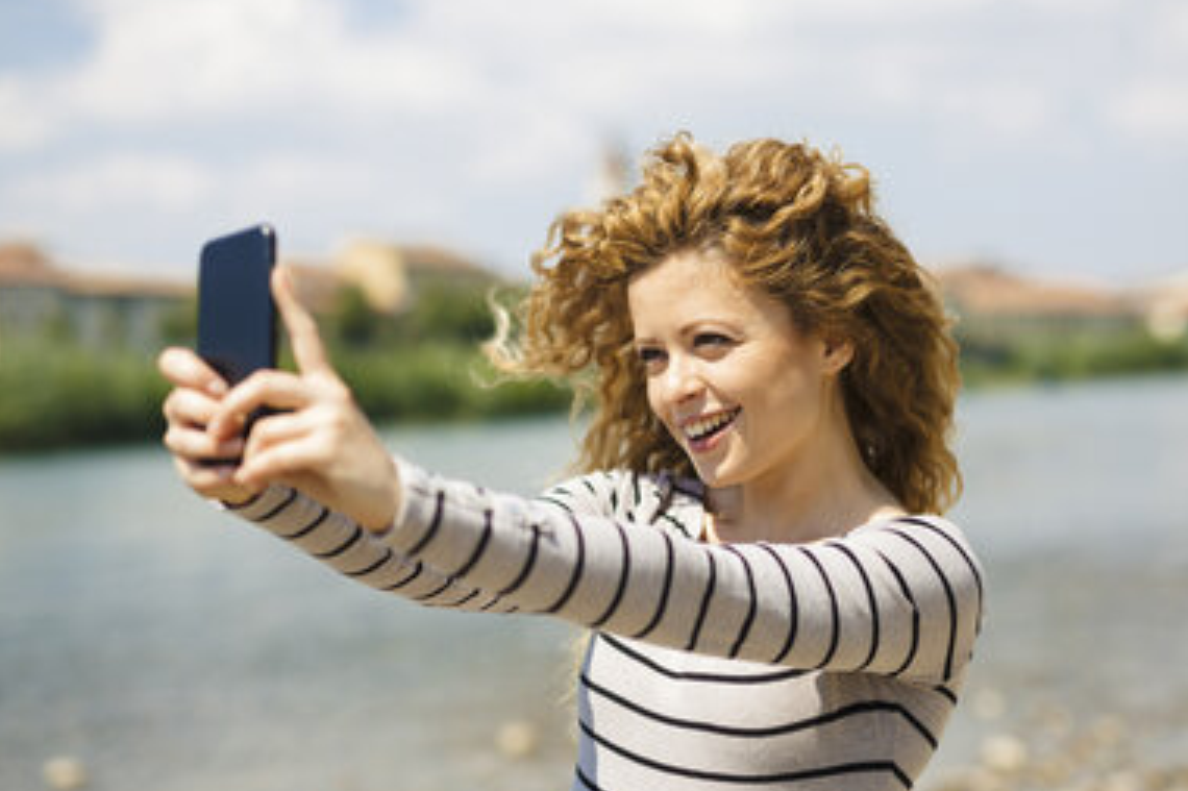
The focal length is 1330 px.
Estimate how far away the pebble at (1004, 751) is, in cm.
803.9
